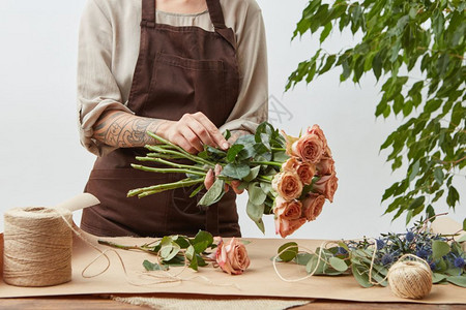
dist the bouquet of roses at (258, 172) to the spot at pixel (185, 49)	0.7 metres
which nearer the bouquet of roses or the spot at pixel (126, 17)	the bouquet of roses
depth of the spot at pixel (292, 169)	2.1 metres
